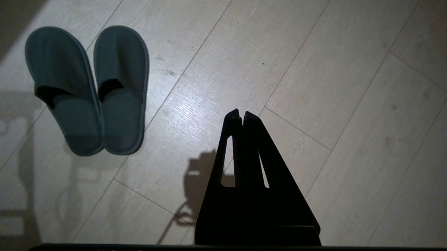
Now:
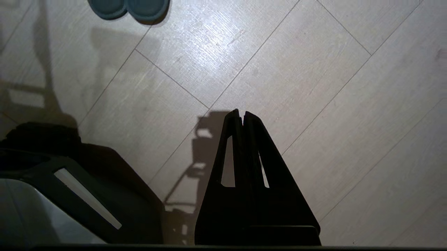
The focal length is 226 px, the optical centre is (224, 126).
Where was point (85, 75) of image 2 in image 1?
[64, 210]
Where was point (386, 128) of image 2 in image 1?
[363, 213]
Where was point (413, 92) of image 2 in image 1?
[376, 176]
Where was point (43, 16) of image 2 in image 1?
[24, 161]
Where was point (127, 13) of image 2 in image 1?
[105, 149]
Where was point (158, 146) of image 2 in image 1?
out of view
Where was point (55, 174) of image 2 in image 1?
out of view
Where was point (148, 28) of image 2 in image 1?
[126, 158]
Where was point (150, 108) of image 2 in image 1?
[132, 233]
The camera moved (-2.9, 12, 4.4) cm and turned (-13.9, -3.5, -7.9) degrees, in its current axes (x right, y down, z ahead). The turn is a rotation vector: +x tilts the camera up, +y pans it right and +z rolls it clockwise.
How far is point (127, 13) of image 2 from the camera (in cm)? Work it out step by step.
Match in image 1: (105, 149)
Lens distortion: small
Corrected for the turn = (105, 149) rotated by (13.9, 3.5, 7.9) degrees = (122, 79)
Shift in y = 79 - 13 = 66 px
Pixels from centre = 79 - 126 = -47 px
Depth = (focal length * move down - pixels from centre * move ahead) / shift = (226 * 12 - (-47) * 4.4) / 66 = (2712 - (-206.8)) / 66 = 2918.8 / 66 = 44.2 cm
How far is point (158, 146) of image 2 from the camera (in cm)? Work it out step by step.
Match in image 1: out of view, so can't triangulate
Estimated depth: about 50.9 cm
